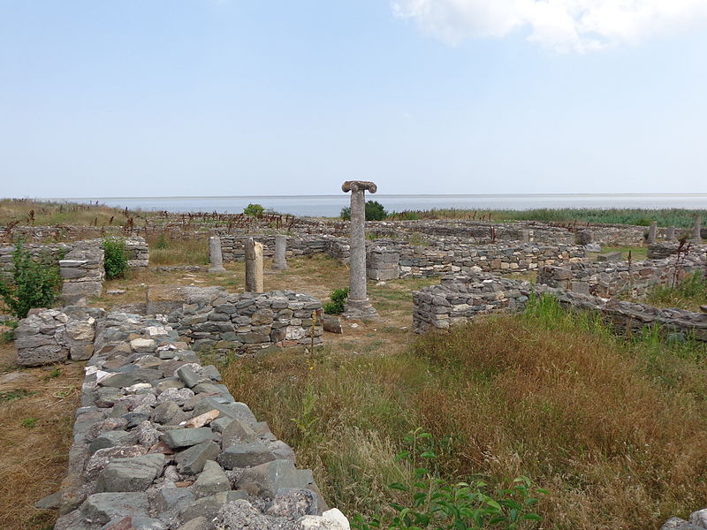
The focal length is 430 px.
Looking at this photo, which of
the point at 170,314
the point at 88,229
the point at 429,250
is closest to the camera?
the point at 170,314

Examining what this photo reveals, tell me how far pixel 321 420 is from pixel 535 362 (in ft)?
9.46

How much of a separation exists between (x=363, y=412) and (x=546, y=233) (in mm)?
20607

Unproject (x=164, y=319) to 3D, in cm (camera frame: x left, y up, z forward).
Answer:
(281, -81, 638)

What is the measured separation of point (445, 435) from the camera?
400cm

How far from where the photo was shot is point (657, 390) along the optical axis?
4812mm

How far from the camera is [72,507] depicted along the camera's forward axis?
7.18 feet

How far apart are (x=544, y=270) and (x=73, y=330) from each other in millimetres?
10252

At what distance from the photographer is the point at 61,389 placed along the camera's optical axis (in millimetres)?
5047

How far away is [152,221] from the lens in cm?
2773

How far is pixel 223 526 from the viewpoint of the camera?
177cm

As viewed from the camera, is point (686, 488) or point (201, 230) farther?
point (201, 230)

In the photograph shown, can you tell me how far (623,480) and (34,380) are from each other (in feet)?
21.1

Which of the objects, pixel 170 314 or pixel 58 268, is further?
pixel 58 268

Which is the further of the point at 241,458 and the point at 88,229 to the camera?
the point at 88,229

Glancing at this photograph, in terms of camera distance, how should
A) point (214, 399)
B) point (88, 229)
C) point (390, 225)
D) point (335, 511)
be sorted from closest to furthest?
point (335, 511) → point (214, 399) → point (88, 229) → point (390, 225)

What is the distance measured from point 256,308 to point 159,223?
2159 cm

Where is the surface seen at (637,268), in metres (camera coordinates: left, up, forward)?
(-7.38, -0.10, 11.13)

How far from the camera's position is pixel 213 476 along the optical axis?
7.21 feet

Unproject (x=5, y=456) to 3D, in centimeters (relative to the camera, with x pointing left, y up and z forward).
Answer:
(294, -162, 362)

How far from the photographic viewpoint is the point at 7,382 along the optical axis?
17.5 feet

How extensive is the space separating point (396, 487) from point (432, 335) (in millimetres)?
4583

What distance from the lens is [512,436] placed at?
3846 millimetres
